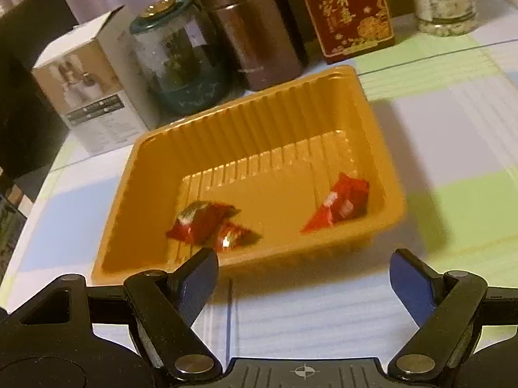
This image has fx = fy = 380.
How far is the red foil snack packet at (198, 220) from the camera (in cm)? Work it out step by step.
True size ≈ 3.6 cm
Endpoints: (185, 208), (212, 232)
Apparent size = √((212 − 185)² + (232 − 208)²) = 36 px
Distance from the camera = focal length × true size / apparent size = 380 × 3.6 / 36 = 38.0 cm
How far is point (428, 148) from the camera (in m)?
0.365
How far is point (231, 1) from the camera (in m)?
0.447
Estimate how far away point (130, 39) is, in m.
0.502
